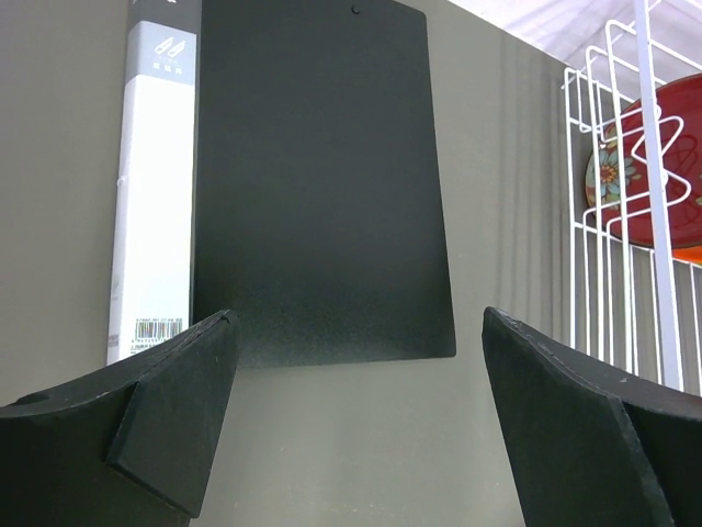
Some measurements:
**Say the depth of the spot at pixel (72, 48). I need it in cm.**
27.8cm.

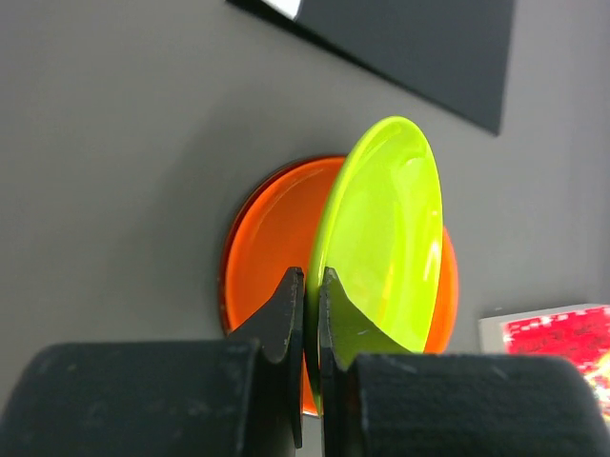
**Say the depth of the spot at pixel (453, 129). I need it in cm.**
29.4cm.

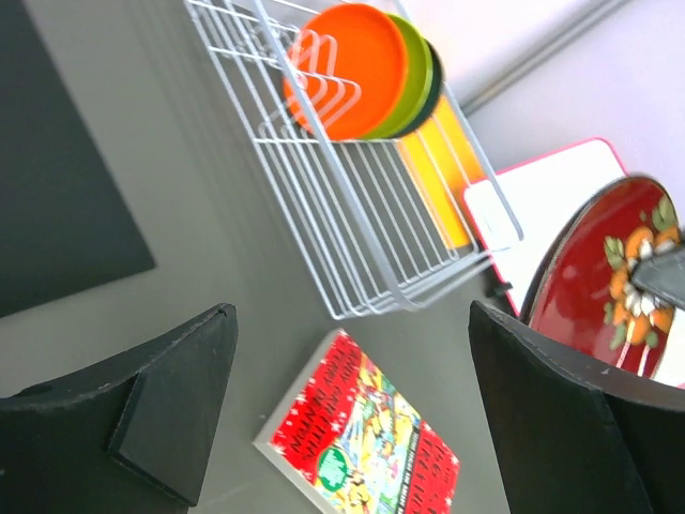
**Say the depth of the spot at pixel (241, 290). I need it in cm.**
36.3cm.

